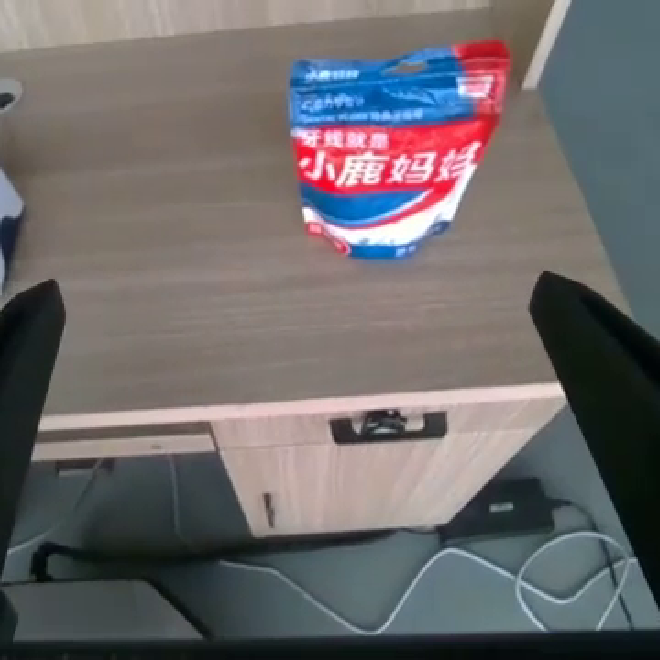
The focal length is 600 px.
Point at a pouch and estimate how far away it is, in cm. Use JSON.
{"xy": [391, 151], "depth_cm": 43.9}
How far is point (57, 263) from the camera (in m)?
0.560
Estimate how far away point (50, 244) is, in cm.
57.1
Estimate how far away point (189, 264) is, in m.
0.549
